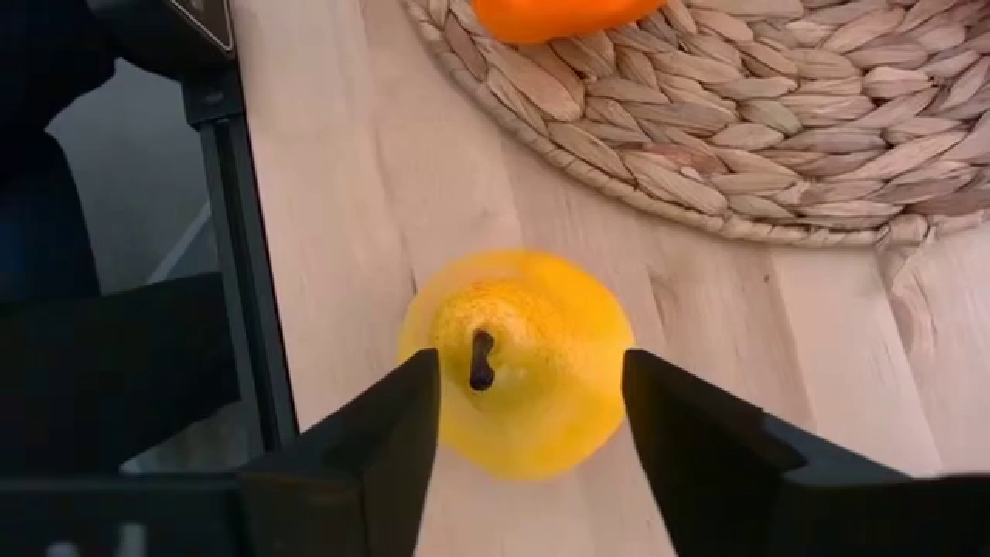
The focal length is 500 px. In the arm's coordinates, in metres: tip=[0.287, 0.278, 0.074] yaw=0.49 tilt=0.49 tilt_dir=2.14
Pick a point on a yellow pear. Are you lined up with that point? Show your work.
Yellow pear: at (517, 316)
Spot straight below the gripper: (540, 364)
Offset right in the picture ≈ -0.006 m
Offset up in the picture ≈ 0.011 m
Picture right, in the arm's axes = (cos(yaw), sin(yaw)) = (cos(0.49), sin(0.49)) = (0.882, 0.471)
Picture up, in the arm's axes = (-sin(yaw), cos(yaw)) = (-0.471, 0.882)
Move = offset right · picture right + offset up · picture up = -0.006 · (0.882, 0.471) + 0.011 · (-0.471, 0.882) = (-0.010, 0.007) m
Target = tip + move = (0.287, 0.278) + (-0.010, 0.007) = (0.277, 0.285) m
Distance to move = √((-0.010)² + 0.007²) = 0.012 m
Lined up (within 0.02 m)? 0.012 < 0.02, so yes
